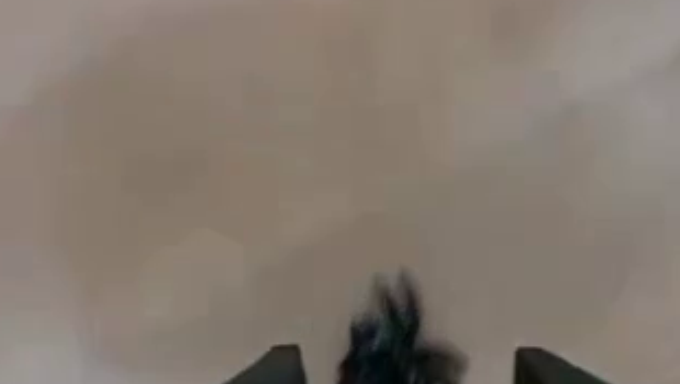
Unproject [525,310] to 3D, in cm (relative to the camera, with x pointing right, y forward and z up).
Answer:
(3.4, 12.6, -2.1)

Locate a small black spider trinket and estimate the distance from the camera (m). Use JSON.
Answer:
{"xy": [391, 382], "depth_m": 0.127}

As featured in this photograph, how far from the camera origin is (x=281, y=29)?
121mm

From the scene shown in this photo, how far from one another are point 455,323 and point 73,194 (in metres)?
0.070

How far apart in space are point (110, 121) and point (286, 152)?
0.030 m

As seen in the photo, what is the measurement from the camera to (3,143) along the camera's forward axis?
0.122 meters

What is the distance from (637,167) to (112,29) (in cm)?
9.2

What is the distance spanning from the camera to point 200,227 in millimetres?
124

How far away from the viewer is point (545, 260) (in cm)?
12.6

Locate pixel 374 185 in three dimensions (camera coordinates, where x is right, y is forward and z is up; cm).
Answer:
(0.6, 12.4, 0.1)

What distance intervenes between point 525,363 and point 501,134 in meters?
0.042

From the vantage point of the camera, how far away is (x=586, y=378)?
89mm

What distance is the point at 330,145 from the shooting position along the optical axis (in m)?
0.123

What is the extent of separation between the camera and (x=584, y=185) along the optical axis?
0.124m

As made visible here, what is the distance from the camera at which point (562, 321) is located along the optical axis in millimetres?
127
